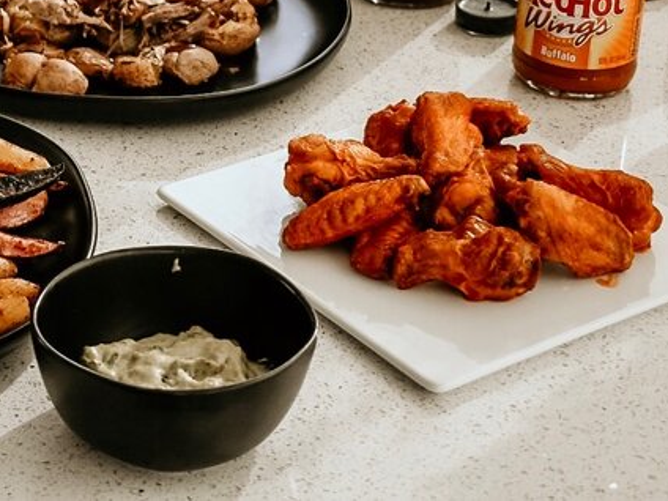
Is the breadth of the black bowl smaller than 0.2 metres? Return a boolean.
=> true
